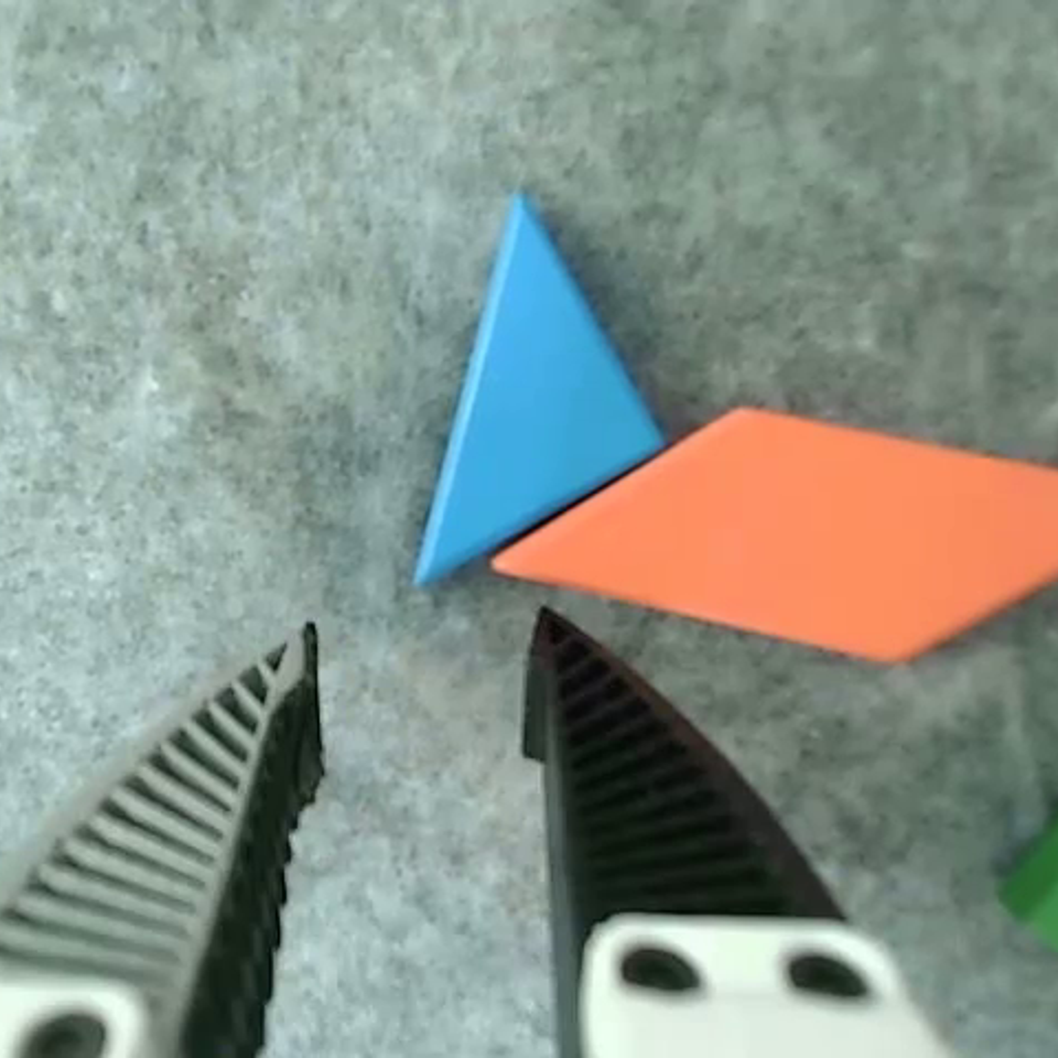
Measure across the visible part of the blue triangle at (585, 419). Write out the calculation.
Real size: about 2.4 cm
Edge pixels: (461, 386), (661, 439)
Apparent size = sqrt((661 - 461)^2 + (439 - 386)^2) = 207 px
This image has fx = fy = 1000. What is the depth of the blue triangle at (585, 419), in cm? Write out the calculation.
Distance = focal length * real size / apparent size = 1000 * 2.4 / 207 = 11.6 cm
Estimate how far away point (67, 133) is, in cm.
11.9
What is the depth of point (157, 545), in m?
0.13
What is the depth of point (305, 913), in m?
0.14
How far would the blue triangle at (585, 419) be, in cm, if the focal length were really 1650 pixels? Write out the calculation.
Distance = focal length * real size / apparent size = 1650 * 2.4 / 207 = 19.1 cm
